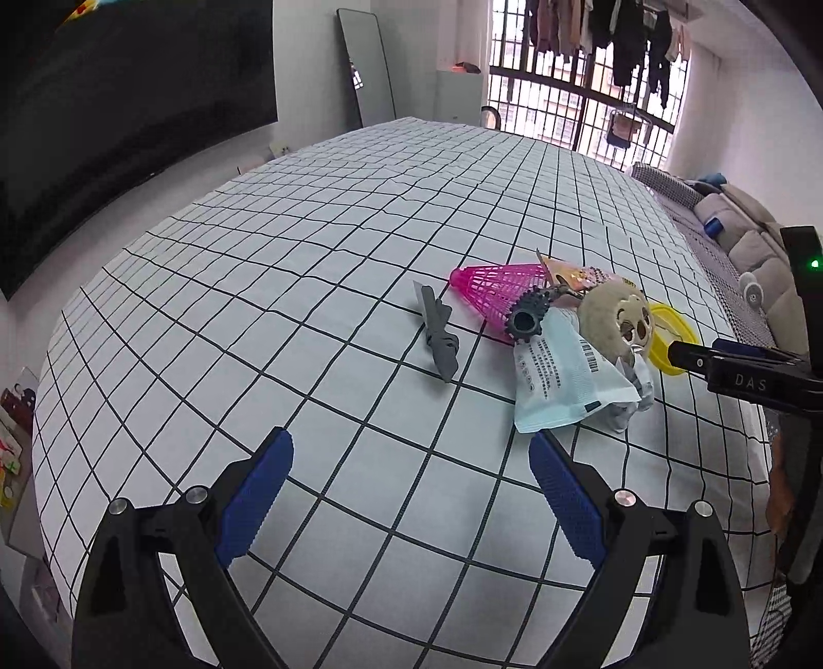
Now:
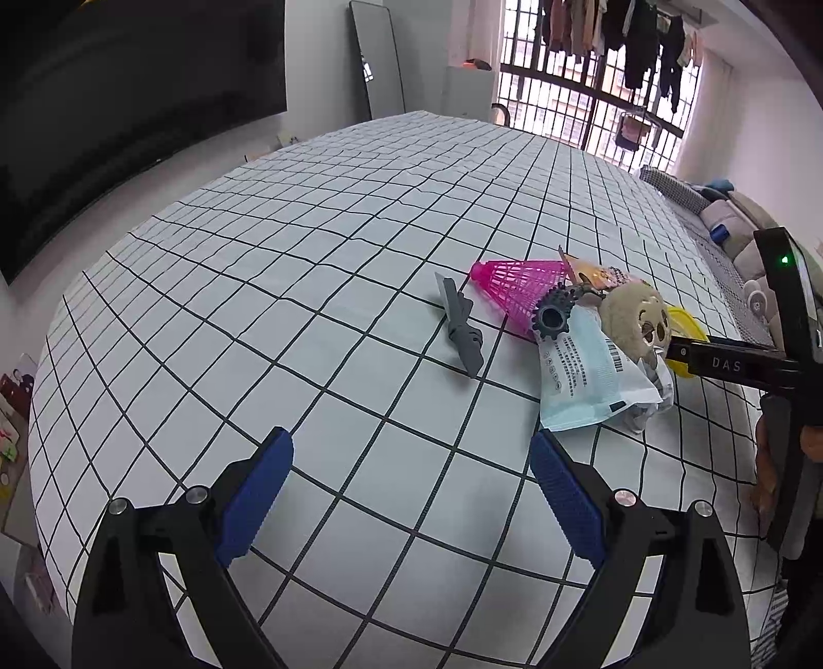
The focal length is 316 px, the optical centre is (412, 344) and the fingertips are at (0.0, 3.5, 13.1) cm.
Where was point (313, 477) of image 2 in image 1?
[297, 480]
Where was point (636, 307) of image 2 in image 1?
[614, 306]
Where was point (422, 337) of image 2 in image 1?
[401, 344]
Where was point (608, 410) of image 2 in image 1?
[583, 411]
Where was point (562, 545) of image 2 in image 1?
[541, 544]
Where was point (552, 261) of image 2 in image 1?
[530, 264]
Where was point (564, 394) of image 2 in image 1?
[538, 396]
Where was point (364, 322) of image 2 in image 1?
[346, 331]
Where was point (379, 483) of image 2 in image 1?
[359, 485]
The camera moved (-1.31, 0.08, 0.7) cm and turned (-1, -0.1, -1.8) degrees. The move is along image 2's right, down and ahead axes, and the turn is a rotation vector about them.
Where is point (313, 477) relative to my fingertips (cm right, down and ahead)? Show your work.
In image 1: (297, 480)
Lens distortion: too large to triangulate
Depth ≈ 13.8 cm
Right of the camera ≈ -4.8 cm
Down from the camera ≈ 6.5 cm
Offset = (right, down, depth) - fingertips = (-4.8, 6.5, 13.8) - (0.0, 3.5, 13.1) = (-4.8, 3.0, 0.7) cm
If I closed now, would that point be between the fingertips? no
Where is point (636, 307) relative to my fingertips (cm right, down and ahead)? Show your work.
In image 1: (614, 306)
Lens distortion: too large to triangulate
Depth ≈ 16.8 cm
Right of the camera ≈ 14.7 cm
Down from the camera ≈ -2.4 cm
Offset = (right, down, depth) - fingertips = (14.7, -2.4, 16.8) - (0.0, 3.5, 13.1) = (14.7, -5.9, 3.7) cm
If I closed now, would that point be between the fingertips? no
